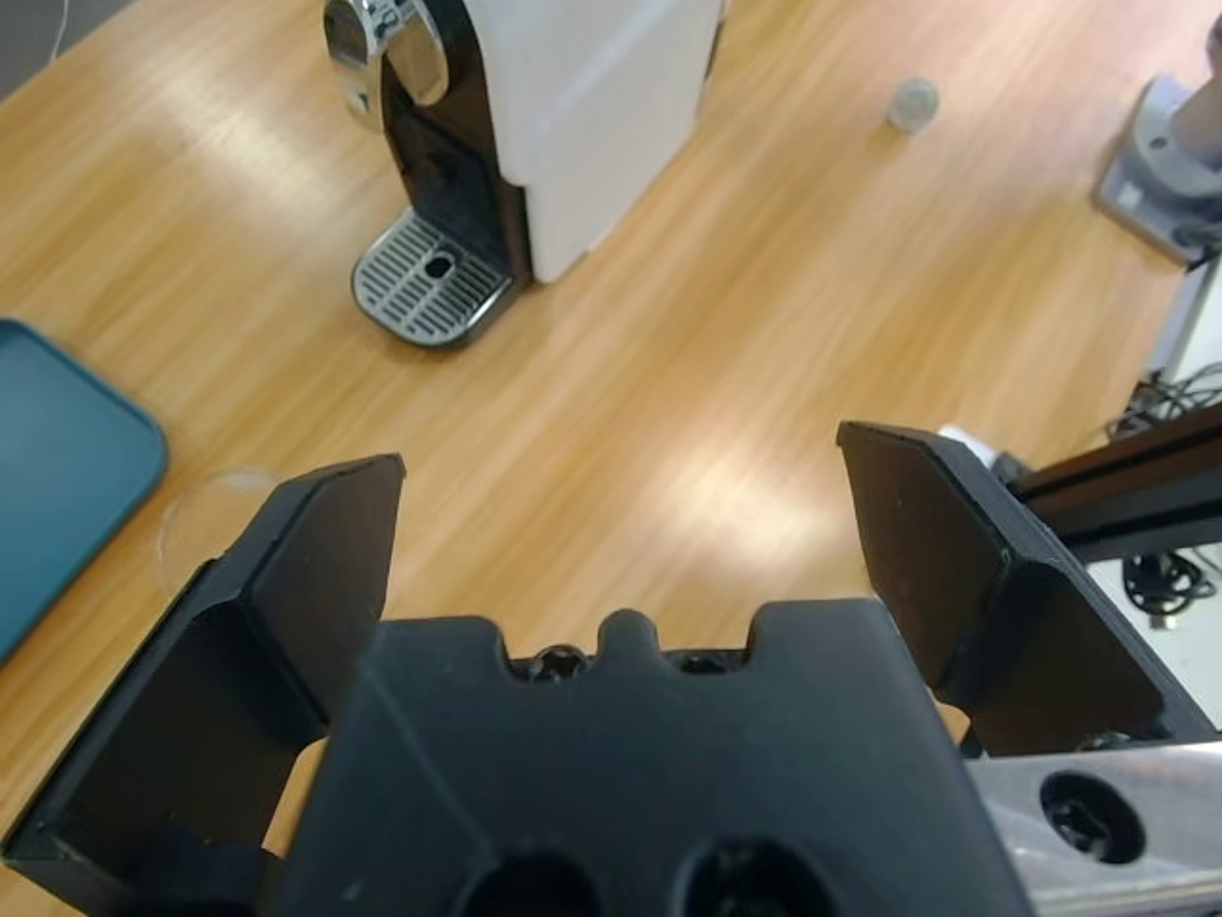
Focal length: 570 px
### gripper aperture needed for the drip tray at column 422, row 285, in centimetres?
8.4 cm.

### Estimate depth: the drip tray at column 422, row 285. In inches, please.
13.8 in.

